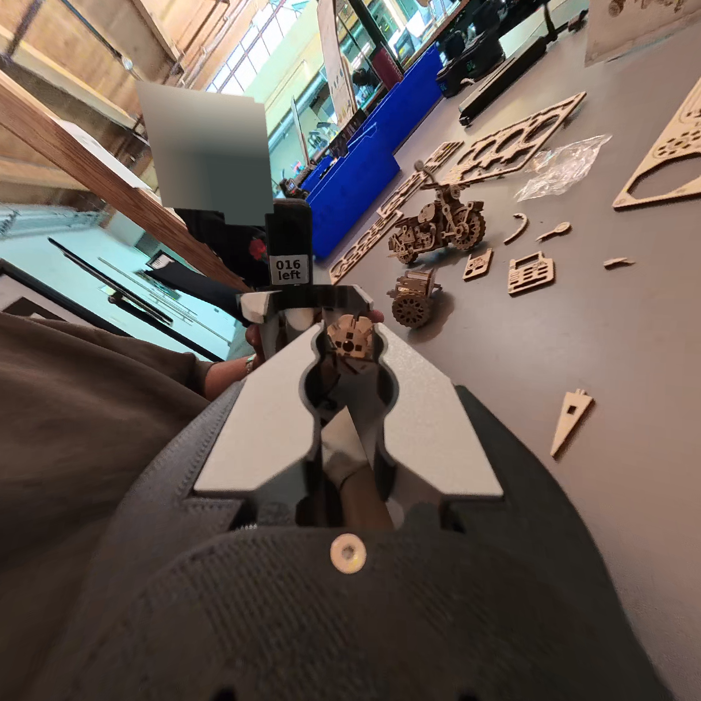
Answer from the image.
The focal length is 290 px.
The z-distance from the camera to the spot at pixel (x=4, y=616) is 14 centimetres.
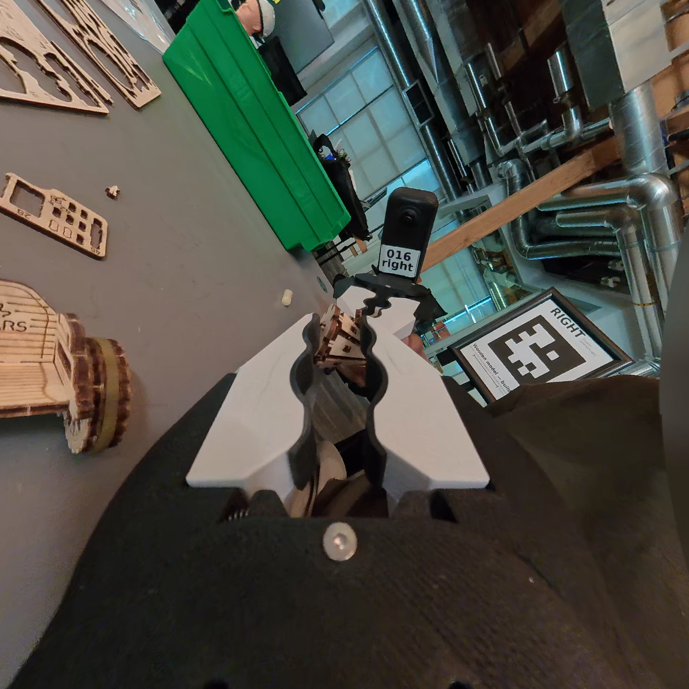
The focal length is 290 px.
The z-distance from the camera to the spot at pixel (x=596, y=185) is 219 centimetres.
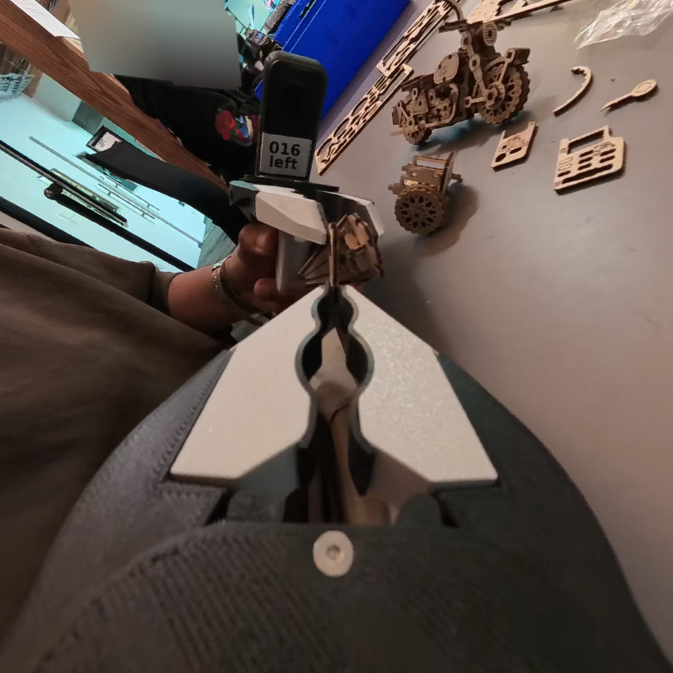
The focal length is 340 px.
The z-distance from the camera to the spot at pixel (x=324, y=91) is 24 centimetres.
